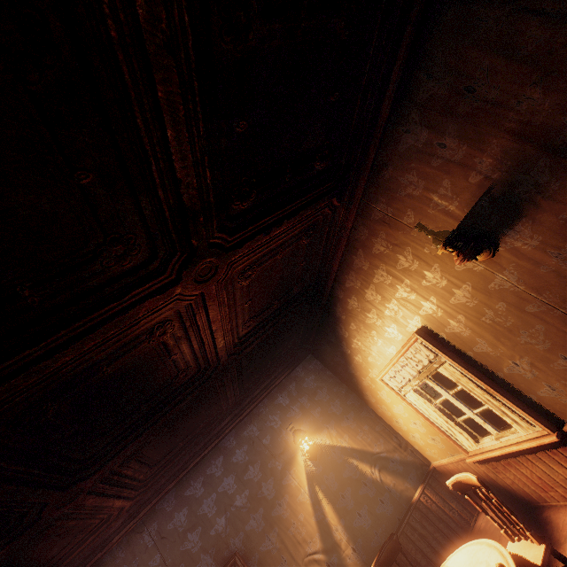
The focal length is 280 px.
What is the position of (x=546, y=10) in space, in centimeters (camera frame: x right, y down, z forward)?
(151, -157, 163)

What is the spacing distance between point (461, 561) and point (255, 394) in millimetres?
3555

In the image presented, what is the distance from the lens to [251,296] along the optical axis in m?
3.05

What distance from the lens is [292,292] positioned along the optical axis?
12.7ft

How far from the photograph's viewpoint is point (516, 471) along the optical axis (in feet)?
11.9

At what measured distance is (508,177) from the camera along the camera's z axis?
7.07 ft

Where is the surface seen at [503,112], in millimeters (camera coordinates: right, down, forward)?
(1543, -1195, 1986)

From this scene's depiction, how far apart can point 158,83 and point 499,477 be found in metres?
5.69

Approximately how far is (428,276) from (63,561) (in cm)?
567

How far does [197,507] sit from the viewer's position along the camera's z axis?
14.5 ft

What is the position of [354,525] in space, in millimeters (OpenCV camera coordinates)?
(1110, 3773, 4414)

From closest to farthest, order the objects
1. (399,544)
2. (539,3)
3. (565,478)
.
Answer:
1. (539,3)
2. (565,478)
3. (399,544)

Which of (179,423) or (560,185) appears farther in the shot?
(179,423)

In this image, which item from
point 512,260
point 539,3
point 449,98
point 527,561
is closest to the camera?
point 539,3

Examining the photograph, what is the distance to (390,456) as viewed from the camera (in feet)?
16.6

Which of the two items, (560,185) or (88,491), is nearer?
(560,185)

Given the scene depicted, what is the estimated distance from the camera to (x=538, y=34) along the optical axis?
1.70 metres

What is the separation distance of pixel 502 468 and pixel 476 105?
4.41m

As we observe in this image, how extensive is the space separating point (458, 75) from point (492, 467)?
4745 mm

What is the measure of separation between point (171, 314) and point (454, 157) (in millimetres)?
2641

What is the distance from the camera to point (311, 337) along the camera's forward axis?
557cm

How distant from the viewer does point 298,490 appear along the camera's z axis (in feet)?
15.2

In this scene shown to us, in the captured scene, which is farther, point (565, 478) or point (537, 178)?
point (565, 478)
